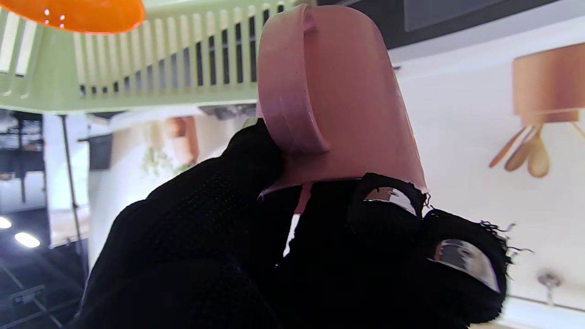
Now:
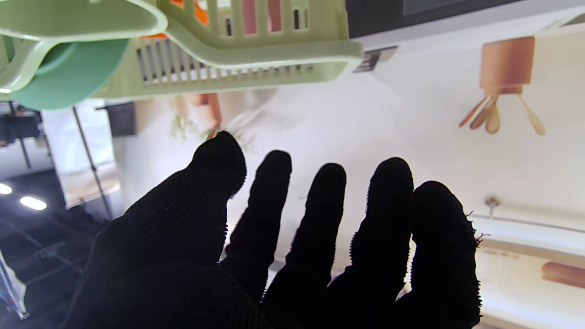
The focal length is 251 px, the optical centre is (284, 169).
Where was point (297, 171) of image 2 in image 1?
hidden
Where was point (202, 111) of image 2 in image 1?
[178, 143]
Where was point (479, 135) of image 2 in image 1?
[519, 179]
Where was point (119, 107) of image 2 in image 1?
[99, 139]
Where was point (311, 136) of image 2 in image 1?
hidden
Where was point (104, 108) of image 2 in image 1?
[86, 139]
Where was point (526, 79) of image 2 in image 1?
[580, 101]
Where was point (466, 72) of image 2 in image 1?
[493, 95]
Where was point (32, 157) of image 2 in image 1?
[28, 192]
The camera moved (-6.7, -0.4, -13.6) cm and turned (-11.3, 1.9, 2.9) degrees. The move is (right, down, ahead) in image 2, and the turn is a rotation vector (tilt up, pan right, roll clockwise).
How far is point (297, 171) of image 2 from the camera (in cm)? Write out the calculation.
In image 1: hidden, so can't triangulate
Depth by eye ~ 72.9 cm
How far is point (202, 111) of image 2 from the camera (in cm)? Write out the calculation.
In image 1: (178, 143)
Lens distortion: small
With the camera's turn undone = (178, 143) rotated by (11.3, -1.9, -2.9) degrees = (161, 96)
Disparity in x = 161 - 202 = -41 px
Pixels from centre = 161 - 284 = -123 px
Depth = (focal length * move right - pixels from centre * move ahead) / disparity = (251 * (-6.7) - (-123) * (-13.6)) / (-41) = (-1681.7 - 1672.8) / (-41) = -3354.5 / (-41) = 81.8 cm
